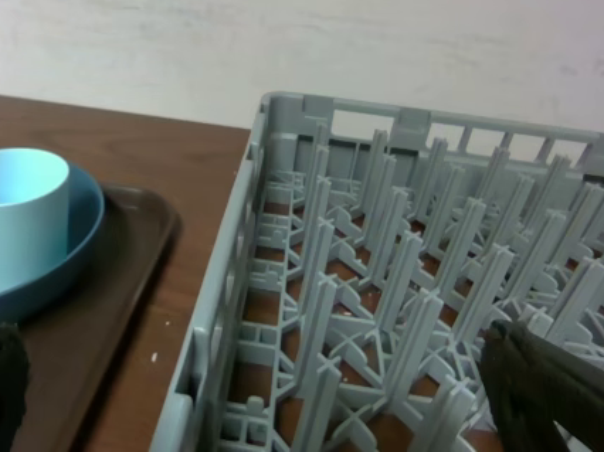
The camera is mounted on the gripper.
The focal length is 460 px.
forward gap from the jaw tips along the tool axis to the brown tray @ 73,333 ... 165 mm.
